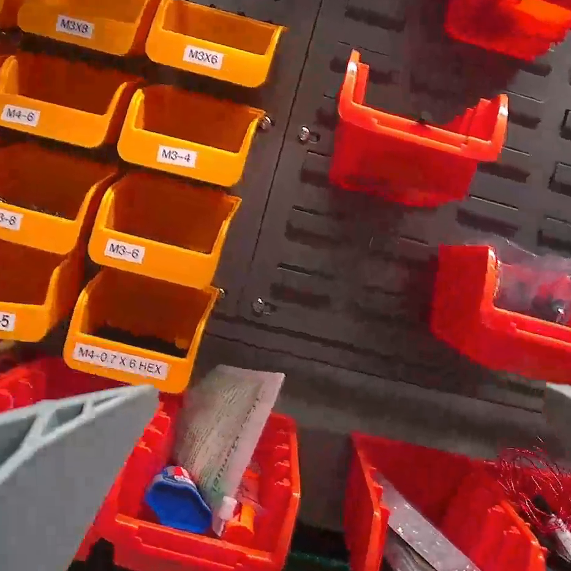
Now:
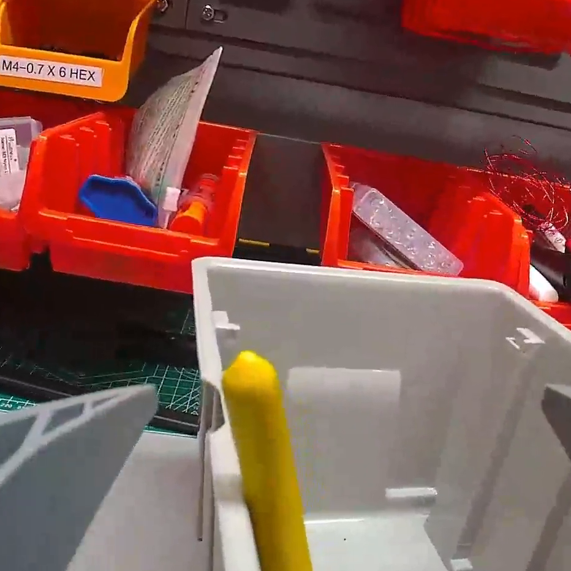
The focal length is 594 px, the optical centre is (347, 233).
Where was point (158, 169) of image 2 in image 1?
[215, 473]
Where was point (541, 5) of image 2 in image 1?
[557, 353]
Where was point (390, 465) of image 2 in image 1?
out of view
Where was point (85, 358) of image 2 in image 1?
out of view
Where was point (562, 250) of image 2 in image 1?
out of view
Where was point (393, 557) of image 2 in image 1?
out of view
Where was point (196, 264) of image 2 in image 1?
out of view
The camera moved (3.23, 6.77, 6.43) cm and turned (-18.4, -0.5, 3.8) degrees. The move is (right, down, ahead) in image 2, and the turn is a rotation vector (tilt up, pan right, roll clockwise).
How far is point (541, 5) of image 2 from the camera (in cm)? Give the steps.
Match in image 1: (557, 353)
Lens distortion: too large to triangulate
Depth ≈ 30.5 cm
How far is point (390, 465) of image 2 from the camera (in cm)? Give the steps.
Match in image 1: out of view, so can't triangulate
Depth ≈ 28.7 cm
